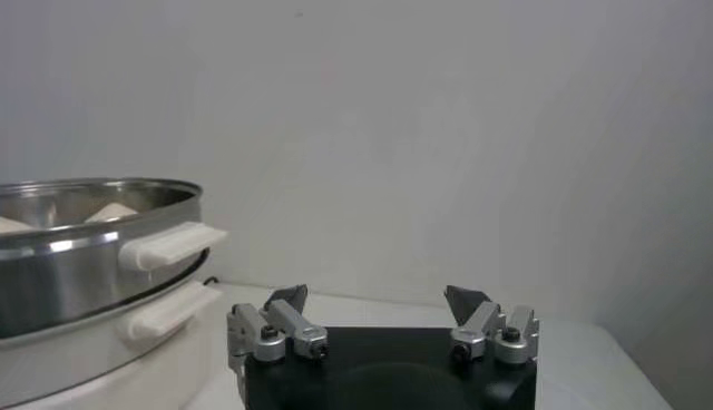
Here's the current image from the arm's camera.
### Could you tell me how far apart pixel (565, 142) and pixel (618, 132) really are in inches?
roughly 2.7 inches

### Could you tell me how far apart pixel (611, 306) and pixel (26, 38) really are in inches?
roughly 44.9 inches

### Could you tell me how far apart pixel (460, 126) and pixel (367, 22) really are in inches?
roughly 8.3 inches

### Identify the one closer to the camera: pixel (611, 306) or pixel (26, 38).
pixel (611, 306)

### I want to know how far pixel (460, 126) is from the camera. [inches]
roughly 21.4 inches

